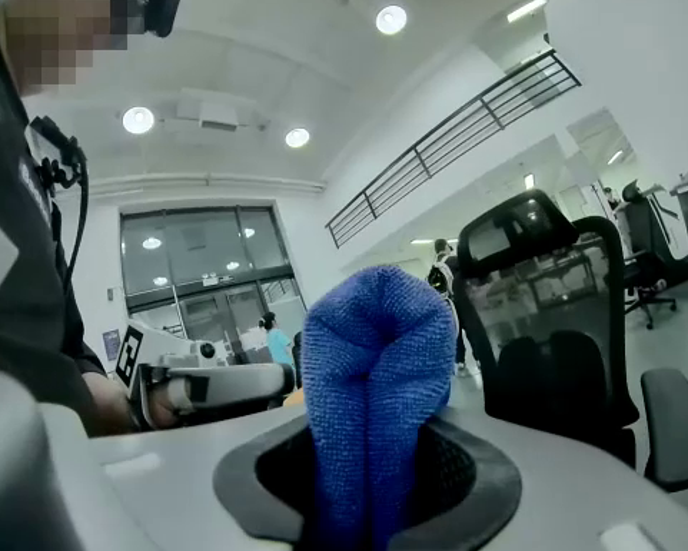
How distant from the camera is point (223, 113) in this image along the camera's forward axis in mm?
3135

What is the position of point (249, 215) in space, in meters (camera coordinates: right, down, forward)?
(-2.385, -1.514, 5.233)

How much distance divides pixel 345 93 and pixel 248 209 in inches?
140.48

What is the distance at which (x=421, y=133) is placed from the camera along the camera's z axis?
3.669 meters

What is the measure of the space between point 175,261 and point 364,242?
4.109 m

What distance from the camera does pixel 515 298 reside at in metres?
0.511

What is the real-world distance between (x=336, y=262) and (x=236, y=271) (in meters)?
2.503

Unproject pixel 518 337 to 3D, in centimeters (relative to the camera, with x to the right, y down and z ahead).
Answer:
(50.5, 17.6, 49.0)

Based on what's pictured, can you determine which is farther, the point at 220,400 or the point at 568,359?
the point at 568,359

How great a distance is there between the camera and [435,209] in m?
3.878

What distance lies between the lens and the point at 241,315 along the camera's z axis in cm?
423.3

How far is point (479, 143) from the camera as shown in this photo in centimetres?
289.6

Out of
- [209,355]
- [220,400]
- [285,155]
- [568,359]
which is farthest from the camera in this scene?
[285,155]

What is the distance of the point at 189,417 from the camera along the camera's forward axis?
132mm

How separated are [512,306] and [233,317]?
4594mm

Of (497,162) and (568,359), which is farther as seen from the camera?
(497,162)

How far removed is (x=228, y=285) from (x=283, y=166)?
3347 millimetres

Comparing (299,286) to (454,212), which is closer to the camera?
(454,212)

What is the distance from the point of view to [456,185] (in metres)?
3.328

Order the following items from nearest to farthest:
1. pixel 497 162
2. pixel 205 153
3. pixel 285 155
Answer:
pixel 497 162 < pixel 205 153 < pixel 285 155

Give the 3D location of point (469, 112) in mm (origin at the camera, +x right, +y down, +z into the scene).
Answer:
(2116, -2952, 2926)

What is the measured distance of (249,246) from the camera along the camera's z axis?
4937mm

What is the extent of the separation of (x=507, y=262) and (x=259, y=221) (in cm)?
564.6
